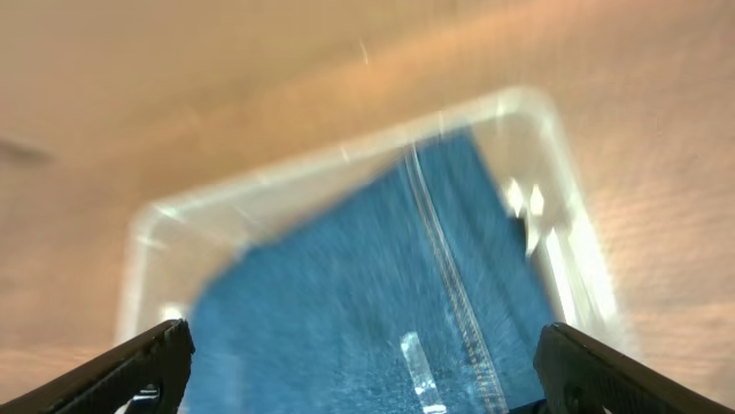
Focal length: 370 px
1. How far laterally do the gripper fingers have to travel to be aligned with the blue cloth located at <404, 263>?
Right by 2.7 centimeters.
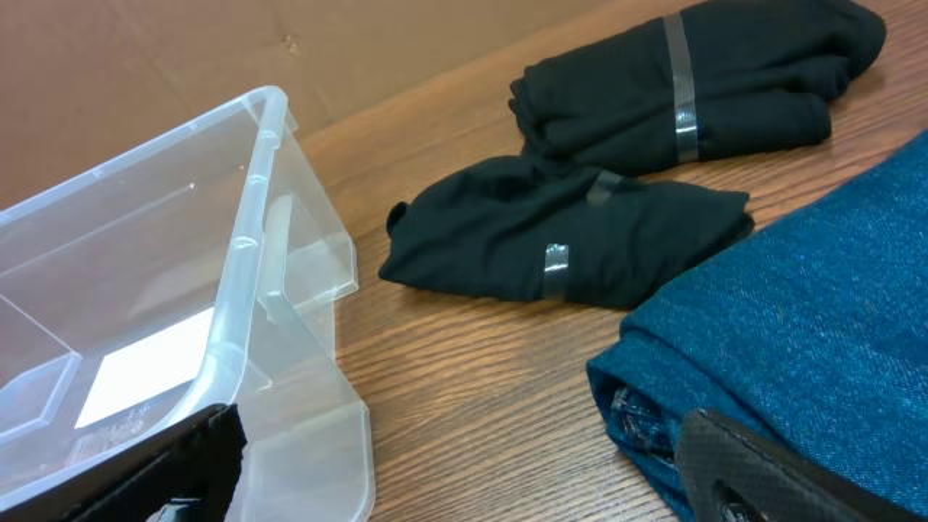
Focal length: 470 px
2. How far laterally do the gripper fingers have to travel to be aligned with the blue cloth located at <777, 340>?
Right by 10.9 centimeters.
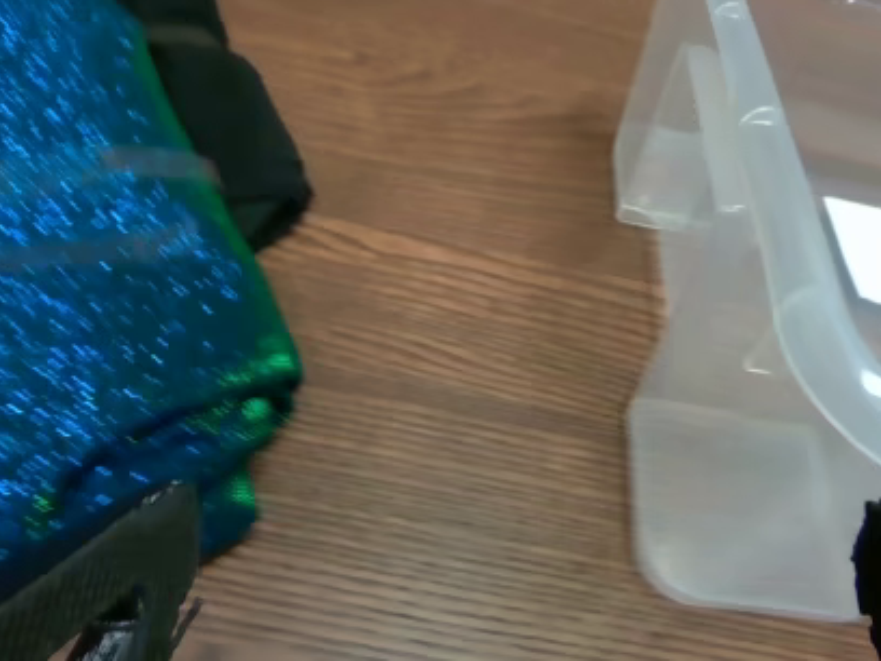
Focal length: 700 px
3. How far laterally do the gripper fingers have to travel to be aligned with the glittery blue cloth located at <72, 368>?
Left by 11.4 centimeters.
